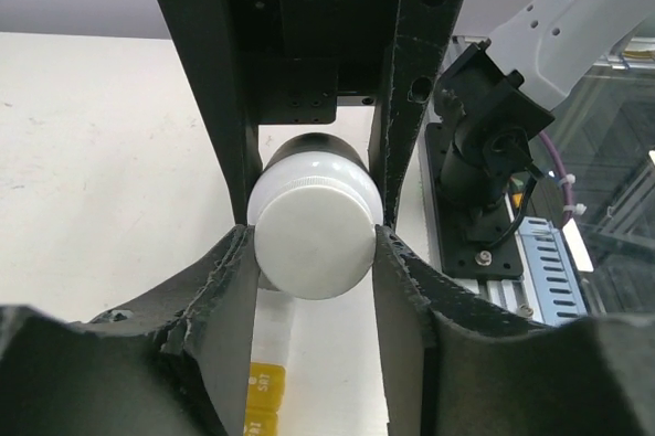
Q: how far to the white screw cap at x=316, y=242 from the fingertips
I need it in centimeters.
A: roughly 1.3 cm
